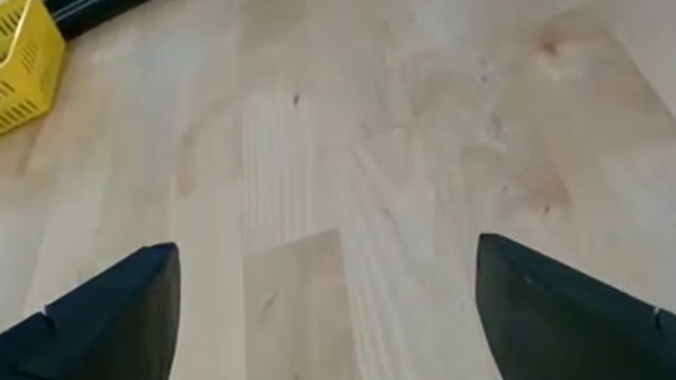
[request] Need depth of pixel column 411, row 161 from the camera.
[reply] 275 mm
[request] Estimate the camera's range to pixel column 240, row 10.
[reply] 406 mm
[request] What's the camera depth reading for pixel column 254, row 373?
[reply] 244 mm
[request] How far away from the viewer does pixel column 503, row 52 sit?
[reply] 291 mm
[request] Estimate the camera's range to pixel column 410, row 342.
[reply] 228 mm
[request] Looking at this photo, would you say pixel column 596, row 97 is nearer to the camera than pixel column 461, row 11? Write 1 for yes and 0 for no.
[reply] 1
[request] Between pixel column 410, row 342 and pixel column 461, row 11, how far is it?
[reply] 180 mm
